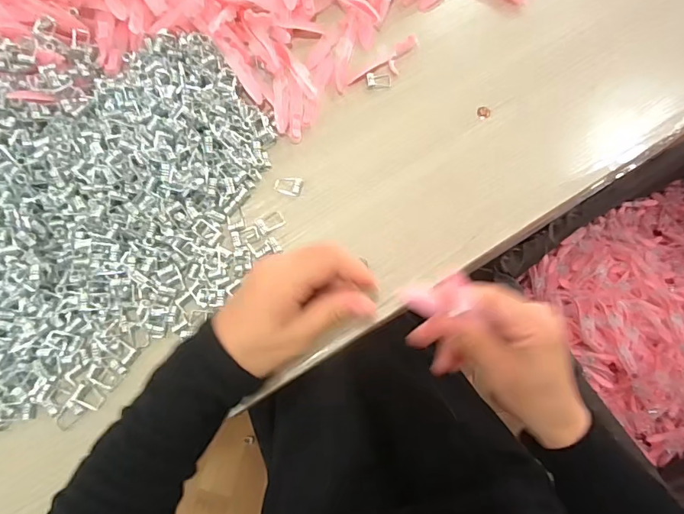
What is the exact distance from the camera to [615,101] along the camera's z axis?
1.335 feet

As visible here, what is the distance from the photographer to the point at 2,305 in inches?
13.69

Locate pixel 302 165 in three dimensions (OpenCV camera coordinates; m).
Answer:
(-0.034, -0.081, 0.400)

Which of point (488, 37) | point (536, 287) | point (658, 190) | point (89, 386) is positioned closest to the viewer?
point (89, 386)

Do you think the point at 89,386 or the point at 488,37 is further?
the point at 488,37

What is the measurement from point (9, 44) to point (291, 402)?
454 millimetres

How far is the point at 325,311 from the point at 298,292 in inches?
0.79

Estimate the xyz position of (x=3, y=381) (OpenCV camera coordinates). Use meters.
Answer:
(-0.253, 0.093, 0.341)

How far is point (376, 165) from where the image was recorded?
39.9cm

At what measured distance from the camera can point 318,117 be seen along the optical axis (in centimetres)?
40.9

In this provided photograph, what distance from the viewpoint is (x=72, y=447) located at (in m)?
0.335

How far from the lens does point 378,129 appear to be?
1.336ft

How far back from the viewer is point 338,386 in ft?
1.810

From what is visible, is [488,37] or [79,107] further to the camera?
[488,37]

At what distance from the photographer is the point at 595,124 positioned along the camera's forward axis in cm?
39.9

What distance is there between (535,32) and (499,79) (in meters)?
0.072

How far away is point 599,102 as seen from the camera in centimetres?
40.7

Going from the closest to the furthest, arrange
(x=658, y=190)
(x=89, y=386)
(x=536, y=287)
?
1. (x=89, y=386)
2. (x=536, y=287)
3. (x=658, y=190)

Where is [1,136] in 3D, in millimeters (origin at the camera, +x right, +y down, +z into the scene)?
(-278, -98, 378)

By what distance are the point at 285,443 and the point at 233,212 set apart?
0.311 meters

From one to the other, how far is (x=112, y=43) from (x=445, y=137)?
1.006ft

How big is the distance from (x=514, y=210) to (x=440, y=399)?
0.256 m

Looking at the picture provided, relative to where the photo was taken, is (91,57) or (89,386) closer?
(89,386)
